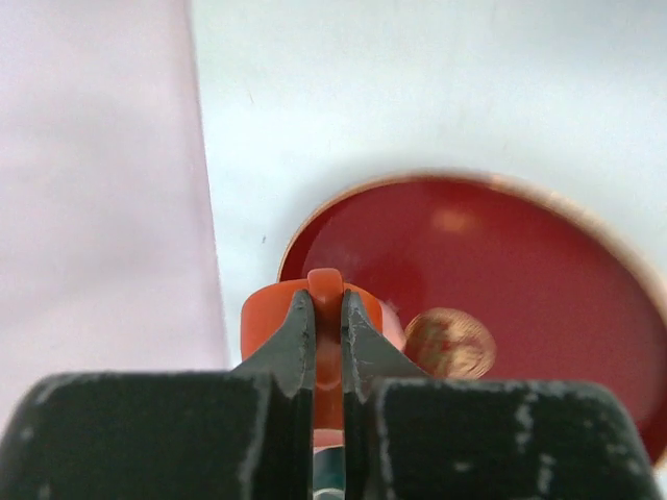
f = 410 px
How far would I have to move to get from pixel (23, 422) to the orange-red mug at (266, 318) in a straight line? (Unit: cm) Around 11.7 cm.
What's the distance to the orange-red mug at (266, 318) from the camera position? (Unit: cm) It's roughly 14.9 cm from the lens.
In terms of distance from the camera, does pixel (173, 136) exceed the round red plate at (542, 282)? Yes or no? yes
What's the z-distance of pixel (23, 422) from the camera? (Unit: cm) Close to 3.3 cm.
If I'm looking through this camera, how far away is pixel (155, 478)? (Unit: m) About 0.030 m from the camera.
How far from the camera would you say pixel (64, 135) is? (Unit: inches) 10.6 in from the camera.
